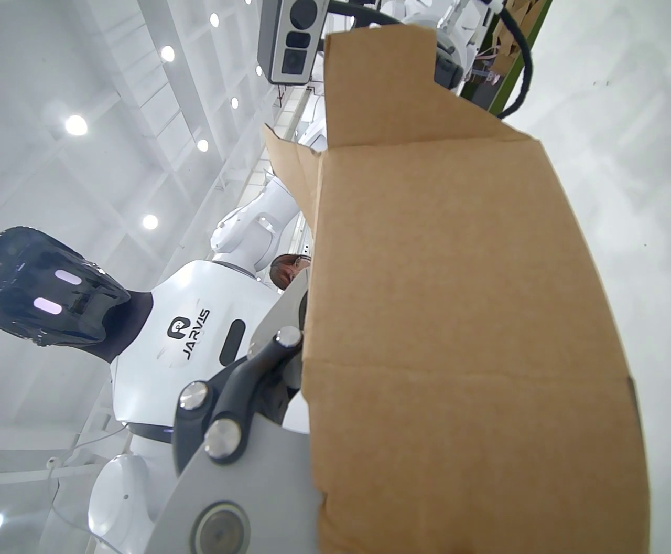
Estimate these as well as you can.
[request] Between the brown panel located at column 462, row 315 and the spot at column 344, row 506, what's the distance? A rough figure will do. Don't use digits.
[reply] two inches
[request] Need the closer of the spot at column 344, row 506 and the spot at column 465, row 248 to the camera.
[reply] the spot at column 344, row 506
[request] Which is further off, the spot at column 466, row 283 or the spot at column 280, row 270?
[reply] the spot at column 280, row 270
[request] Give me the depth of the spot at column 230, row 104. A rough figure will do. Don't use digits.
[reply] two hundred ten inches
